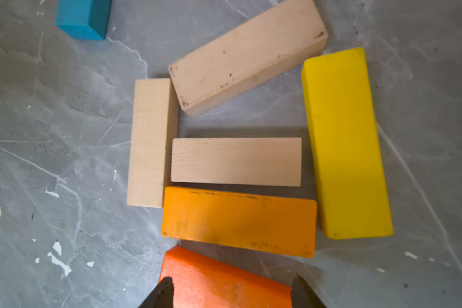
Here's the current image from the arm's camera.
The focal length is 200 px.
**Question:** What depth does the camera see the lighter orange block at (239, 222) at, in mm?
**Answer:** 114 millimeters

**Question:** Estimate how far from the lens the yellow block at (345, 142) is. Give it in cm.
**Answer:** 10.3 centimeters

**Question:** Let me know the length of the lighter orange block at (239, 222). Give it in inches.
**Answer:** 3.5 inches

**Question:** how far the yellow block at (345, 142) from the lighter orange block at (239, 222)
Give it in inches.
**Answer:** 2.7 inches

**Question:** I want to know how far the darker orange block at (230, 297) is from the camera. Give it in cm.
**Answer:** 10.8 centimeters

